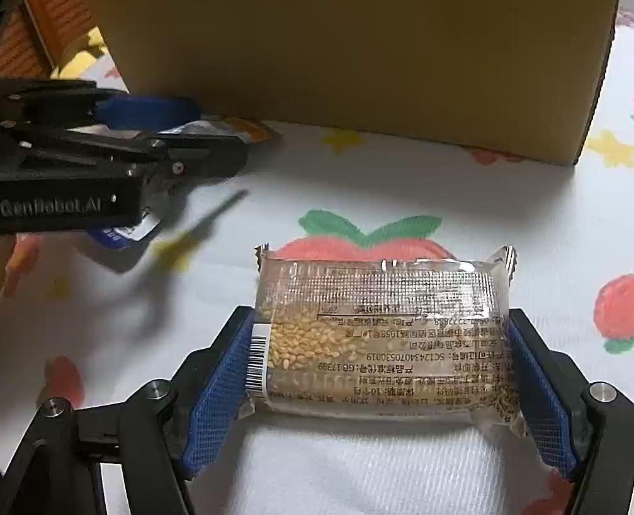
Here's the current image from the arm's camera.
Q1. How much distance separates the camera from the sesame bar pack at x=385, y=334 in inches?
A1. Roughly 4.1 inches

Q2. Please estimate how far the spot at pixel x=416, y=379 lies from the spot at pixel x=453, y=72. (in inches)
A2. Roughly 4.6 inches

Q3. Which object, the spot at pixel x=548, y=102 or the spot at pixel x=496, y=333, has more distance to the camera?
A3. The spot at pixel x=548, y=102

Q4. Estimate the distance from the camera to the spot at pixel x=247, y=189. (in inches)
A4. Roughly 7.3 inches

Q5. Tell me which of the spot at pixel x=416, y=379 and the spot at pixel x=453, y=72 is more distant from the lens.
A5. The spot at pixel x=453, y=72

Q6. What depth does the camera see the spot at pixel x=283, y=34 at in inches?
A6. Roughly 6.1 inches

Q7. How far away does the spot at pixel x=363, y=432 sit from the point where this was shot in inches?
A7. Roughly 4.4 inches

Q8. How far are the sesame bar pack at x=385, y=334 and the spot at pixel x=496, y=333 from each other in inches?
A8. Roughly 1.2 inches

